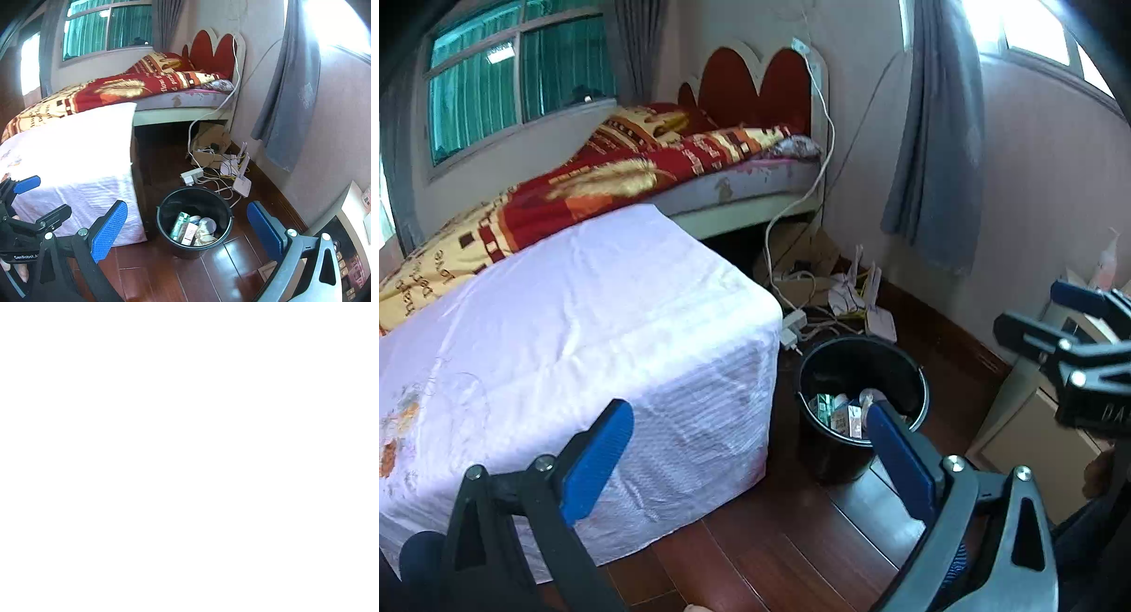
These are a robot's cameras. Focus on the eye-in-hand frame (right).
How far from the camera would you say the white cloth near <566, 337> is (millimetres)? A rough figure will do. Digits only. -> 261
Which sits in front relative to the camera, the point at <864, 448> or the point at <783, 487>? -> point at <864, 448>
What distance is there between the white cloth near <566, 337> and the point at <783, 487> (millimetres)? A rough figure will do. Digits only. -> 501
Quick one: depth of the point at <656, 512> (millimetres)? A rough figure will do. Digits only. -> 349
